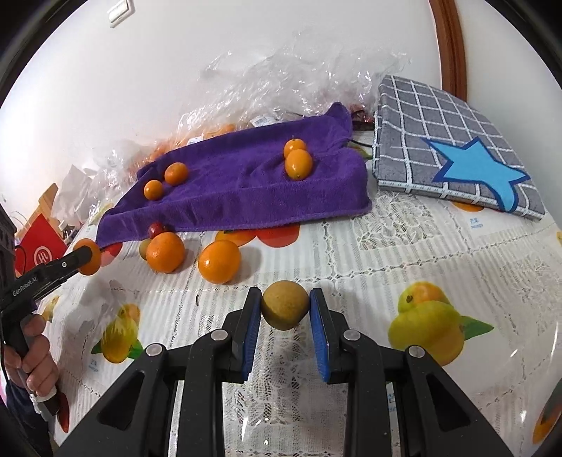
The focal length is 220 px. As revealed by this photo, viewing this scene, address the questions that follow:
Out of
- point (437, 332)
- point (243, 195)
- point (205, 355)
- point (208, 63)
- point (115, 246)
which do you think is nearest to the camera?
point (205, 355)

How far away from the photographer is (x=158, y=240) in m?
0.179

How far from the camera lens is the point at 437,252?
142mm

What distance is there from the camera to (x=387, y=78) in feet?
0.967

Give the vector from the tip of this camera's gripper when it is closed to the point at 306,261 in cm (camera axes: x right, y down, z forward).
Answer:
(1.6, -1.9, 3.7)

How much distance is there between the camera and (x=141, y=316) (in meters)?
0.155

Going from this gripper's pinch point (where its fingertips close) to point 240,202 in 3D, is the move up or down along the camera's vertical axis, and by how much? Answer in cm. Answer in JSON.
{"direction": "up", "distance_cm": 6.9}

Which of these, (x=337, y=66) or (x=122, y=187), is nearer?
(x=337, y=66)

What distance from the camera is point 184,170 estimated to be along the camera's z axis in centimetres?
30.7

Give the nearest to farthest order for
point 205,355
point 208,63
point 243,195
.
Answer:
point 205,355
point 243,195
point 208,63

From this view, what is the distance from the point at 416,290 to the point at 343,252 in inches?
2.52

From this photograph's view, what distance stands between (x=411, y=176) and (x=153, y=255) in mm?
256

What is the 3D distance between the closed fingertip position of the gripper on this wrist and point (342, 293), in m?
0.040

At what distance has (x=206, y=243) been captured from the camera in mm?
205

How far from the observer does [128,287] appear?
0.184m

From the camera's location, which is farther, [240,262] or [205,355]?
[240,262]

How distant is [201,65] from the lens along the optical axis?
1.207ft

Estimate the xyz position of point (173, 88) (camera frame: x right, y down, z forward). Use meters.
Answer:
(-0.286, -0.384, 0.398)

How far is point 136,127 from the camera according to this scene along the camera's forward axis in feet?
1.502

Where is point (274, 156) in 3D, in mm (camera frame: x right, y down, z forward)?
(-15, -112, 281)

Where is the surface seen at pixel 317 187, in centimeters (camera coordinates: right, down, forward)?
(2.7, -4.2, 17.3)

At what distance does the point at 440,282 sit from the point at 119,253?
1.164ft

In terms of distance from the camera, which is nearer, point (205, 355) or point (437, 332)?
point (205, 355)

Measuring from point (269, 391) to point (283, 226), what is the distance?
0.136 m

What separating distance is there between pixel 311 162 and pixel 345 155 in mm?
46

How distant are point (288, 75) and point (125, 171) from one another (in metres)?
0.412

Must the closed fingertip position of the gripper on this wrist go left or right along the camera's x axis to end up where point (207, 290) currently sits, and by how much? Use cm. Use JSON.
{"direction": "left", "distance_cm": 6.4}
